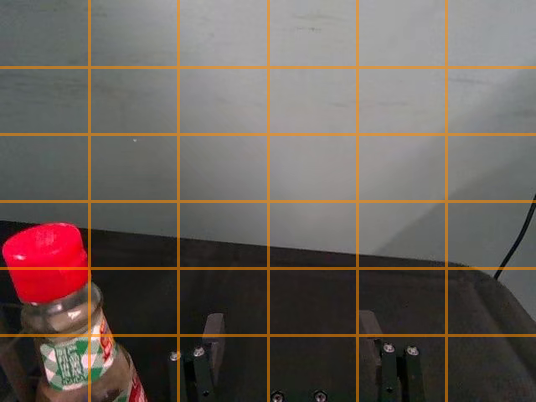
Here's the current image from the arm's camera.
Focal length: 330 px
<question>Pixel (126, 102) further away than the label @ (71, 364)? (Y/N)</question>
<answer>Y</answer>
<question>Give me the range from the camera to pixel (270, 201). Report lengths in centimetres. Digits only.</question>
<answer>73.2</answer>
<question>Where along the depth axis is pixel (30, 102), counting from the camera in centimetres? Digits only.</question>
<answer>68.7</answer>
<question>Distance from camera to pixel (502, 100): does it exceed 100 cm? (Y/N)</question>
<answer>N</answer>
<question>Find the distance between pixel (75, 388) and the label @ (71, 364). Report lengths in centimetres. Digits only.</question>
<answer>1.5</answer>
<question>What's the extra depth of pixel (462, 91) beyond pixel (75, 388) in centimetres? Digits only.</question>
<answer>43.7</answer>
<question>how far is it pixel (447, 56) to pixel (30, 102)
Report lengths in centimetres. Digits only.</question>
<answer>82.7</answer>
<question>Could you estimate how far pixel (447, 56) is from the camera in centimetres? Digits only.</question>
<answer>57.6</answer>
